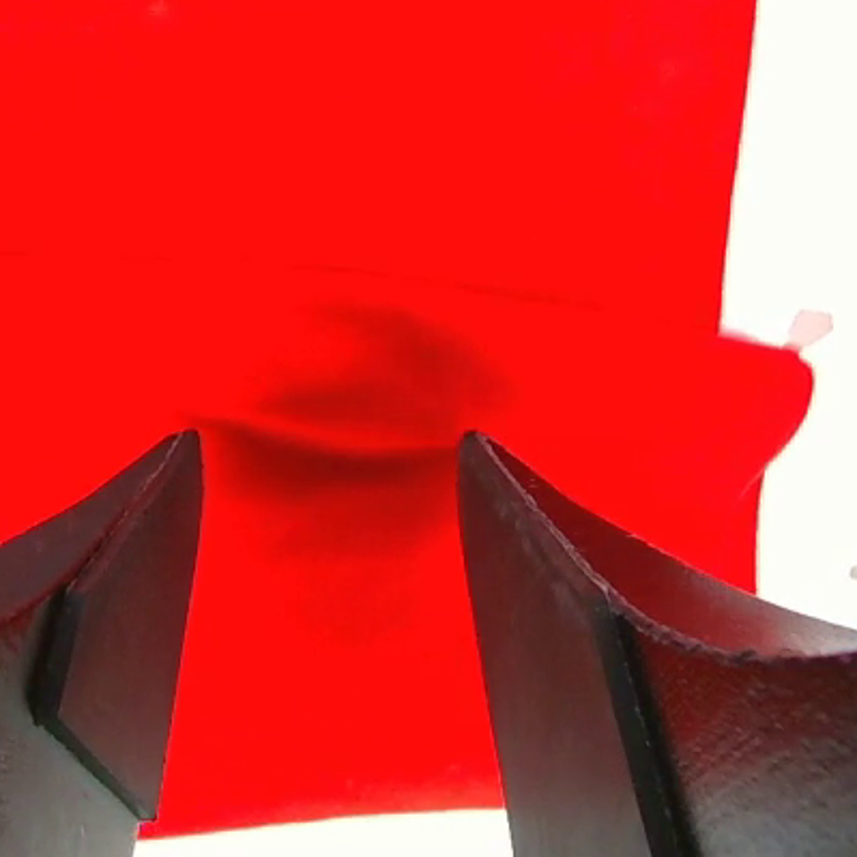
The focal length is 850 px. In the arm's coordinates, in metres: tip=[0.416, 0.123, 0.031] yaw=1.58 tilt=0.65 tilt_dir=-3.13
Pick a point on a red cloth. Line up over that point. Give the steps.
Red cloth: pixel (56, 147)
Going straight down, the gripper lands at: (328, 429)
Error right in the image ≈ -0.048 m
Error up in the image ≈ 0.053 m
Image right, in the arm's axes = (cos(yaw), sin(yaw)) = (cos(1.58), sin(1.58)) = (-0.009, 1.000)
Image up, in the arm's axes = (-sin(yaw), cos(yaw)) = (-1.000, -0.009)
Move = error right × image right + error up × image up = -0.048 × (-0.009, 1.000) + 0.053 × (-1.000, -0.009) = (-0.053, -0.048) m
Goal = tip + move = (0.416, 0.123) + (-0.053, -0.048) = (0.363, 0.075) m
Distance to move = √((-0.053)² + (-0.048)²) = 0.072 m
Lined up already (within 0.02 m)? 0.072 ≥ 0.02, so no
